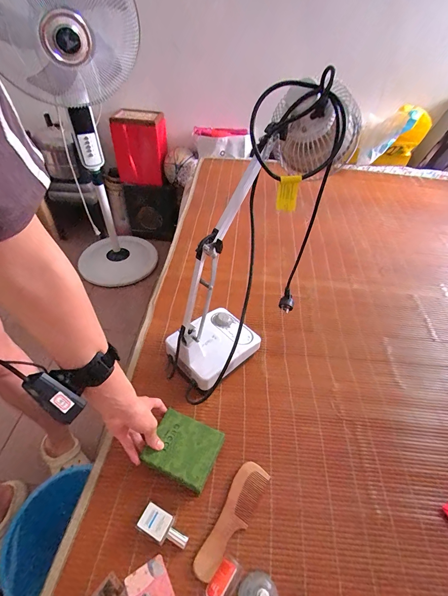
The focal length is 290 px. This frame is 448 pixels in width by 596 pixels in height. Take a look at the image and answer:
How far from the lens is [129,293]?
5.812ft

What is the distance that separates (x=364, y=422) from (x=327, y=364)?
0.472ft

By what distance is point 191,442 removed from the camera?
0.515 m

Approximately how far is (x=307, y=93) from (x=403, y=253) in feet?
2.334

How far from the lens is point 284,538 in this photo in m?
0.460

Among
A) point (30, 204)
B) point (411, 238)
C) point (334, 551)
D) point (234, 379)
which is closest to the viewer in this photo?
point (30, 204)

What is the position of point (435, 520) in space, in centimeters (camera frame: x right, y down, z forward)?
(35.1, 37.2, 48.6)

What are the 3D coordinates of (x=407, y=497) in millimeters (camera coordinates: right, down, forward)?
(320, 349, 511)

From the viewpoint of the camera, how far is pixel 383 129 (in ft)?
4.017

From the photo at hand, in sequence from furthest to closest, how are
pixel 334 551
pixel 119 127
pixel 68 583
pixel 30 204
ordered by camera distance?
pixel 119 127, pixel 334 551, pixel 68 583, pixel 30 204

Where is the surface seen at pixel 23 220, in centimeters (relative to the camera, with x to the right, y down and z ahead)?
(-17.8, -6.9, 25.8)

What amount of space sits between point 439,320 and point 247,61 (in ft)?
4.114

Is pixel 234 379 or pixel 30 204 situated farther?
pixel 234 379

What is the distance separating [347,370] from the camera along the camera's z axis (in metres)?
0.679

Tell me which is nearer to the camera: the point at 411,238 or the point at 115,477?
the point at 115,477

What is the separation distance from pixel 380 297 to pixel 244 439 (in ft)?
1.858

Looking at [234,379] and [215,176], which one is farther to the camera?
[215,176]

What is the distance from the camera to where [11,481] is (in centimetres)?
87.9

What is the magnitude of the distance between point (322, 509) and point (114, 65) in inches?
52.39

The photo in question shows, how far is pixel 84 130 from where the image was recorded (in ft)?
3.659

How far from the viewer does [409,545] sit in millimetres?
462

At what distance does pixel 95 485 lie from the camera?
0.489 m

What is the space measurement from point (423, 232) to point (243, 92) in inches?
38.45
